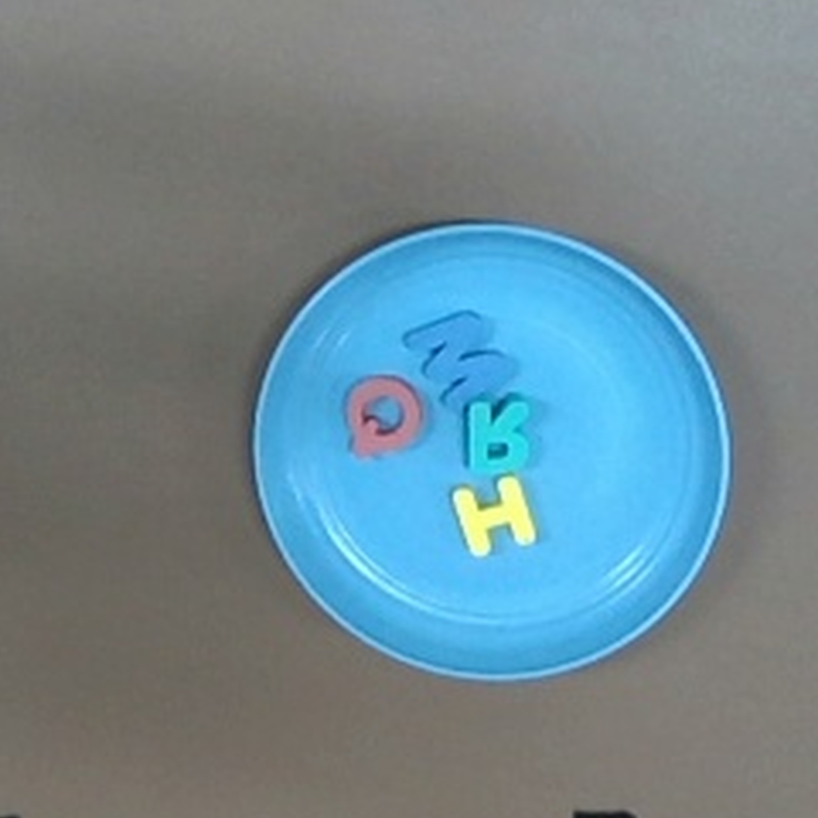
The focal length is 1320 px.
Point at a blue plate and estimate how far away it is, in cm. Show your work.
Position in the image: (652, 547)
Edges: (323, 282), (661, 620)
Span in pixels = sqrt((661 - 323)**2 + (620 - 282)**2) = 478 px
Physical span ~ 20.0 cm
Distance = focal length * physical span / span in pixels = 1320 * 20.0 / 478 = 55.2 cm
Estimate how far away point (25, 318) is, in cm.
59.3
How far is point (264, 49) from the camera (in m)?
0.550
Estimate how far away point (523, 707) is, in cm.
59.7
